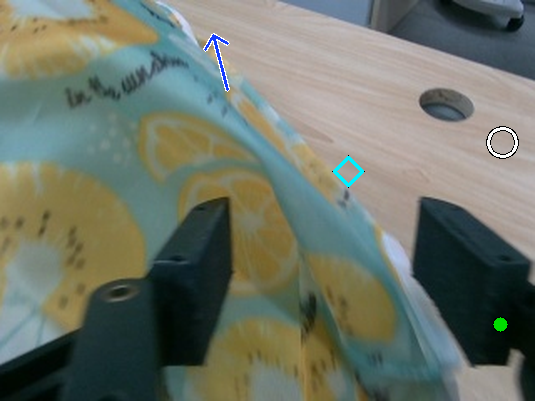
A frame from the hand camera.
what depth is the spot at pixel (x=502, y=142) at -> I'd estimate 28.8 cm.
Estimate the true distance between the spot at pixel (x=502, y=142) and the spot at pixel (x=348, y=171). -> Roughly 13.5 cm.
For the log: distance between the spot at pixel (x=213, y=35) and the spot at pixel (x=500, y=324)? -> Roughly 42.6 cm in a straight line.
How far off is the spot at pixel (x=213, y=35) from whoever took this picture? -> 42.0 cm.
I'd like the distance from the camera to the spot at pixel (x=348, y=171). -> Roughly 28.1 cm.
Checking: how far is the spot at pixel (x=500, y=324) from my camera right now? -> The depth is 6.8 cm.
